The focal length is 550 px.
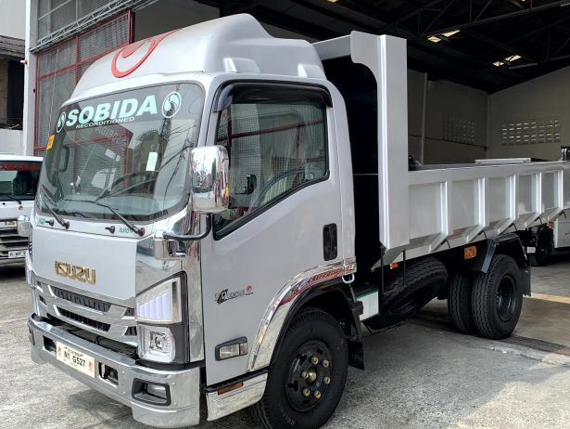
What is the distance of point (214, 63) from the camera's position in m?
3.20

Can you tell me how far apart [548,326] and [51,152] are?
5734mm

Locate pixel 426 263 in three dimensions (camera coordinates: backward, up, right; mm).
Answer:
(-4799, -421, 1227)

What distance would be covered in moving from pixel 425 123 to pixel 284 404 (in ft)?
65.1

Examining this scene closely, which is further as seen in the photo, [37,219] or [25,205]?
[25,205]

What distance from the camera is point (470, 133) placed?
23.7 m

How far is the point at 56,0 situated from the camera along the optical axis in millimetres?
14006

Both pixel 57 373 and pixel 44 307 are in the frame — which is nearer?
pixel 44 307

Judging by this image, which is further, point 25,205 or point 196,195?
point 25,205

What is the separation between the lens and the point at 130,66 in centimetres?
359

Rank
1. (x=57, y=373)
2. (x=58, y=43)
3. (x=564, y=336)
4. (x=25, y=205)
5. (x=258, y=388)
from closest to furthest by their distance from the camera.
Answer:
1. (x=258, y=388)
2. (x=57, y=373)
3. (x=564, y=336)
4. (x=25, y=205)
5. (x=58, y=43)

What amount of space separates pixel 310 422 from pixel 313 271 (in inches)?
37.8

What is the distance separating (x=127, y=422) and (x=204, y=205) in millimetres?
1988

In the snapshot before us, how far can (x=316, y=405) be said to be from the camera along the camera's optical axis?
11.7ft

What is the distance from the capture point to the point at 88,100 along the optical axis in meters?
3.63

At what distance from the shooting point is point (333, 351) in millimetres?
3649

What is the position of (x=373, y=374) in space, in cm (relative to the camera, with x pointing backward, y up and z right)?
(-476, -137, 76)

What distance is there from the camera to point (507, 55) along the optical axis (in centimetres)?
2084

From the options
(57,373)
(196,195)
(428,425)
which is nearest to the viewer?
(196,195)

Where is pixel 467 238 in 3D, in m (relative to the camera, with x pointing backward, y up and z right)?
(-5.14, -0.22, 1.69)

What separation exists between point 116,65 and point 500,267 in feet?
13.6

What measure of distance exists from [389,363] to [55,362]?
291 cm

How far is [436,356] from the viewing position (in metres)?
5.27
